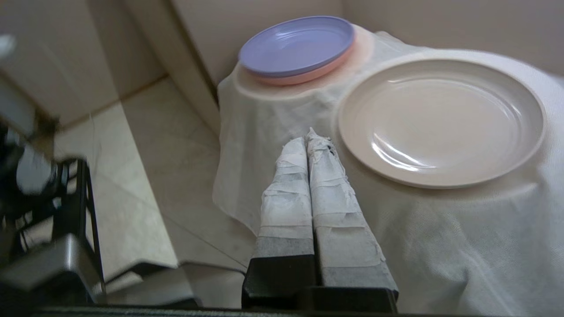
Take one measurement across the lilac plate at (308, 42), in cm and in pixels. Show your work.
Real size ≈ 19.9 cm
Edges: (241, 62), (354, 30)
Apparent size = √((354 − 241)² + (62 − 30)²) = 117 px
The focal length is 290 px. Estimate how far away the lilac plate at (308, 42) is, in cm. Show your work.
Depth = focal length × real size / apparent size = 290 × 19.9 / 117 = 49.3 cm
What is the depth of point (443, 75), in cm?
36.3
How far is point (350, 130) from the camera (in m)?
0.349
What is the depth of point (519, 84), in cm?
30.9
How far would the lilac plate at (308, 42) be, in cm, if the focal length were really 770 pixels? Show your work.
Depth = focal length × real size / apparent size = 770 × 19.9 / 117 = 131.0 cm
